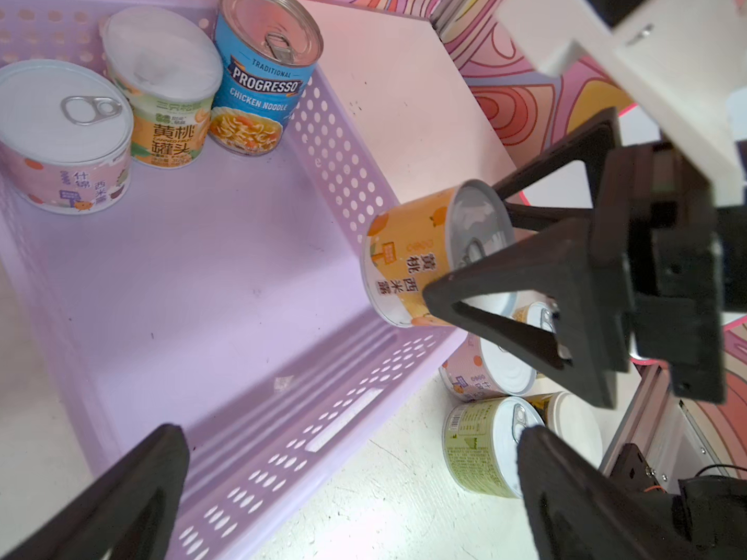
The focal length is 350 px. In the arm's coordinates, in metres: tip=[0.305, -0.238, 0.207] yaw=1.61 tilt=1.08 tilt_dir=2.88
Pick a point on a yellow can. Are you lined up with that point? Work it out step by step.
Yellow can: pixel (451, 227)
Where the gripper would land, going straight down: (214, 458)
Gap right in the image ≈ 0.063 m
Gap up in the image ≈ 0.093 m
Image right, in the arm's axes = (cos(yaw), sin(yaw)) = (cos(1.61), sin(1.61)) = (-0.039, 0.999)
Image up, in the arm's axes = (-sin(yaw), cos(yaw)) = (-0.999, -0.039)
Move = gap right × image right + gap up × image up = 0.063 × (-0.039, 0.999) + 0.093 × (-0.999, -0.039) = (-0.095, 0.059) m
Target = tip + move = (0.305, -0.238) + (-0.095, 0.059) = (0.210, -0.179) m
Distance to move = √((-0.095)² + 0.059²) = 0.112 m
Lined up (within 0.02 m)? 0.112 ≥ 0.02, so no
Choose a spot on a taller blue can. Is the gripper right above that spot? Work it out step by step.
Taller blue can: pixel (267, 37)
Where the gripper would land, going straight down: (214, 458)
Gap right in the image ≈ -0.033 m (measured in the arm's xy plane; from this camera angle, the point appears right of the landing spot)
Gap up in the image ≈ 0.263 m
Image right, in the arm's axes = (cos(yaw), sin(yaw)) = (cos(1.61), sin(1.61)) = (-0.039, 0.999)
Image up, in the arm's axes = (-sin(yaw), cos(yaw)) = (-0.999, -0.039)
Move = gap right × image right + gap up × image up = -0.033 × (-0.039, 0.999) + 0.263 × (-0.999, -0.039) = (-0.261, -0.043) m
Target = tip + move = (0.305, -0.238) + (-0.261, -0.043) = (0.044, -0.281) m
Distance to move = √((-0.261)² + (-0.043)²) = 0.265 m
Lined up (within 0.02 m)? 0.265 ≥ 0.02, so no
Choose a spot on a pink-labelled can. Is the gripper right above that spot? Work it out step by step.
Pink-labelled can: pixel (58, 115)
Where the gripper would land, going straight down: (214, 458)
Gap right in the image ≈ -0.139 m
Gap up in the image ≈ 0.171 m
Image right, in the arm's axes = (cos(yaw), sin(yaw)) = (cos(1.61), sin(1.61)) = (-0.039, 0.999)
Image up, in the arm's axes = (-sin(yaw), cos(yaw)) = (-0.999, -0.039)
Move = gap right × image right + gap up × image up = -0.139 × (-0.039, 0.999) + 0.171 × (-0.999, -0.039) = (-0.165, -0.146) m
Target = tip + move = (0.305, -0.238) + (-0.165, -0.146) = (0.140, -0.384) m
Distance to move = √((-0.165)² + (-0.146)²) = 0.220 m
Lined up (within 0.02 m)? 0.220 ≥ 0.02, so no
